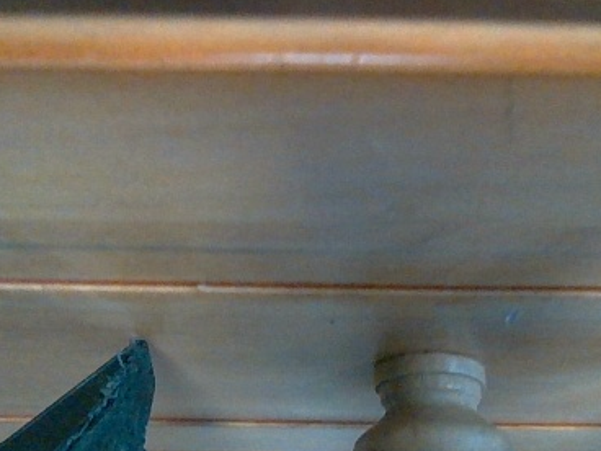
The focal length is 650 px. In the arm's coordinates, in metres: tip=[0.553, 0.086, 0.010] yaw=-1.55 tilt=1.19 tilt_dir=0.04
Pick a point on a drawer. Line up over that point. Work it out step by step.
Drawer: at (239, 185)
Where the gripper would land: (405, 356)
Error right in the picture: about -0.018 m
Error up in the picture: about -0.004 m
Picture right, in the arm's axes = (cos(yaw), sin(yaw)) = (cos(-1.55), sin(-1.55)) = (0.021, -1.000)
Picture up, in the arm's axes = (-sin(yaw), cos(yaw)) = (1.000, 0.021)
Move = error right * picture right + error up * picture up = -0.018 * (0.021, -1.000) + (-0.004) * (1.000, 0.021) = (-0.004, 0.018) m
Target = tip + move = (0.553, 0.086) + (-0.004, 0.018) = (0.549, 0.104) m
Length of the move = sqrt((-0.004)^2 + 0.018^2) = 0.018 m
Lined up already (within 0.02 m)? 0.018 < 0.02, so yes
